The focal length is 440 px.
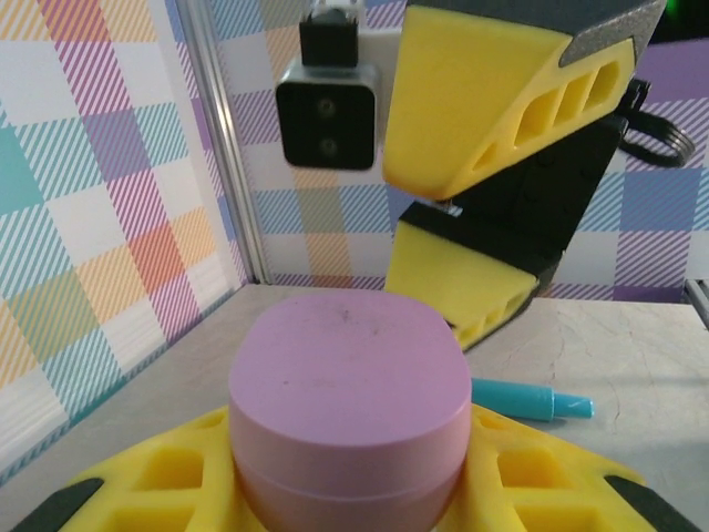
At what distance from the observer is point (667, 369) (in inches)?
18.37

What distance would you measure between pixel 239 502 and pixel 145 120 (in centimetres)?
71.4

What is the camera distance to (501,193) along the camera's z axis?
6.68 inches

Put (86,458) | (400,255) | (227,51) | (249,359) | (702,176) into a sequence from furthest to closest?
(227,51)
(702,176)
(86,458)
(400,255)
(249,359)

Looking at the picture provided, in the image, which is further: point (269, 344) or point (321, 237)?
point (321, 237)

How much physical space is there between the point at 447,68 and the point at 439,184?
0.91 inches

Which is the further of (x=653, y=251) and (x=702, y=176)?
(x=653, y=251)

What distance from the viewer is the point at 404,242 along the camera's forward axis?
16.9 cm

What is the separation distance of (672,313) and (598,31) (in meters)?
0.613

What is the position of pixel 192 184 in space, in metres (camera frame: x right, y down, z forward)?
(-0.271, -0.144, 0.753)

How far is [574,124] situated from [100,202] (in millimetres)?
630

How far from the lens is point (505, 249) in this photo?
167 mm

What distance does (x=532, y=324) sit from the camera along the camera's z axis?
583 mm

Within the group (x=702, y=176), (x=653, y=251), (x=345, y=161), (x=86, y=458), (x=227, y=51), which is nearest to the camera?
(x=345, y=161)

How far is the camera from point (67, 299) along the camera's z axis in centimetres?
54.9

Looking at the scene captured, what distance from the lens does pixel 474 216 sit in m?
0.181

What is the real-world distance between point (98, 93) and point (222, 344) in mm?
388

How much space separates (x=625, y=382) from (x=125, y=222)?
0.670 metres

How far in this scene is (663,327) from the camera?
534 mm

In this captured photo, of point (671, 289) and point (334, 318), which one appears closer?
point (334, 318)

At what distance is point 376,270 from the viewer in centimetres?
82.0

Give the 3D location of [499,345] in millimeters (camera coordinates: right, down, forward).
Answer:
(192, 99, 552)

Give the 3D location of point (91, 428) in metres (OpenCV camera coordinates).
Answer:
(-0.310, 0.194, 0.519)
